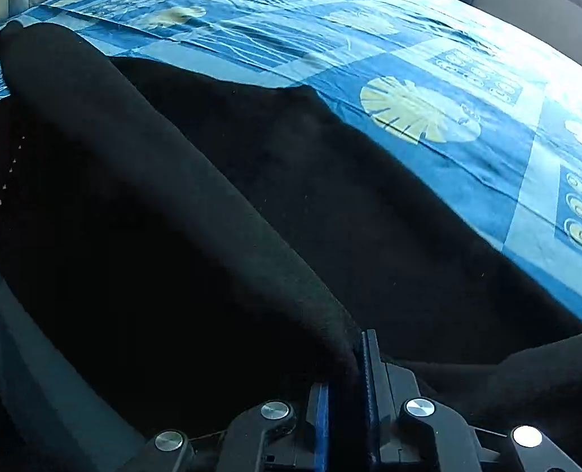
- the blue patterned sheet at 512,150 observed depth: 0.292 m.
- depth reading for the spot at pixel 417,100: 0.319 m.
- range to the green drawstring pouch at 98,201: Green drawstring pouch not visible.
